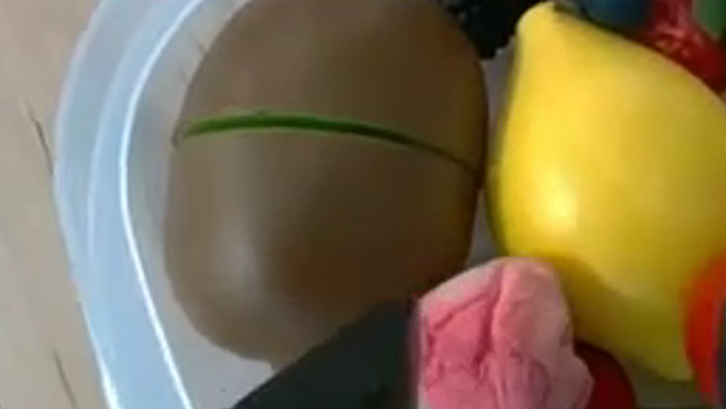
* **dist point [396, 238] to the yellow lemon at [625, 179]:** 1.3 inches
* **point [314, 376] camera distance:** 3.3 inches
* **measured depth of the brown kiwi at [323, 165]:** 5.2 inches
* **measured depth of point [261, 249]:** 5.3 inches
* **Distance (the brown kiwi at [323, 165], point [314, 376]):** 2.1 inches
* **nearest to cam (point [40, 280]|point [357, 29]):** point [357, 29]
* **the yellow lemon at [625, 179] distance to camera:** 5.0 inches
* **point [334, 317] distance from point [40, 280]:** 2.9 inches
